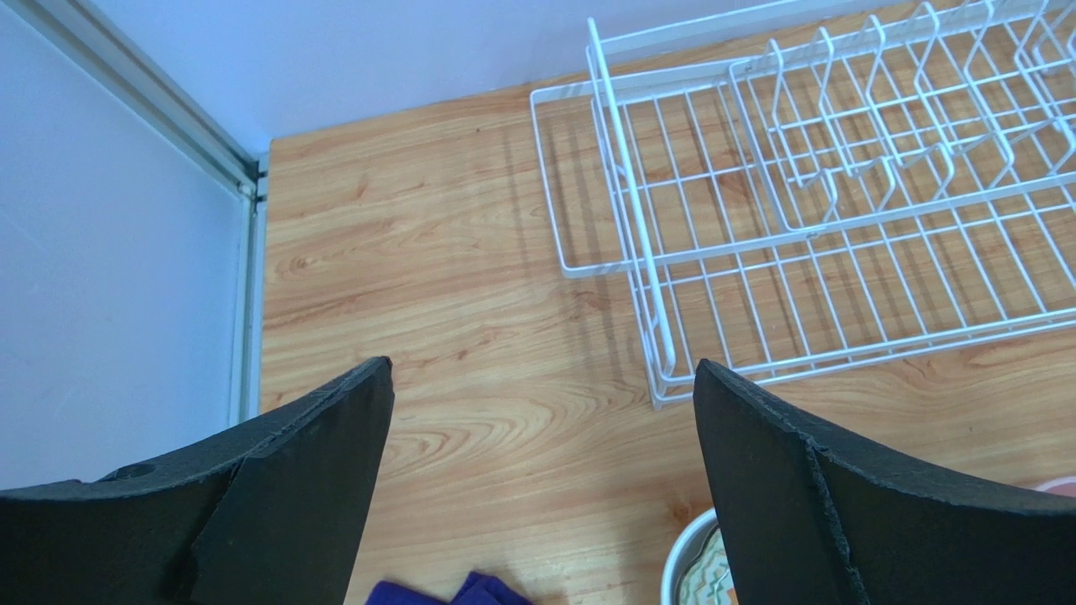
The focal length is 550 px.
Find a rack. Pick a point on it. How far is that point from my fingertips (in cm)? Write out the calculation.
Where the fingertips would meet: at (543, 377), depth ≈ 14.9 cm
Rack: at (838, 170), depth ≈ 44.7 cm
Ahead = object depth − fingertip depth = 44.7 − 14.9 = 29.8 cm
Right of the fingertips ≈ 24.2 cm
Down from the fingertips ≈ -13.2 cm
Straight-line distance = √(ahead² + right² + down²) = √(29.8² + 24.2² + (-13.2)²) = 40.6 cm
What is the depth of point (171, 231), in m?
0.49
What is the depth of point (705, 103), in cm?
49.0
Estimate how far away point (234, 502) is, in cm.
7.4
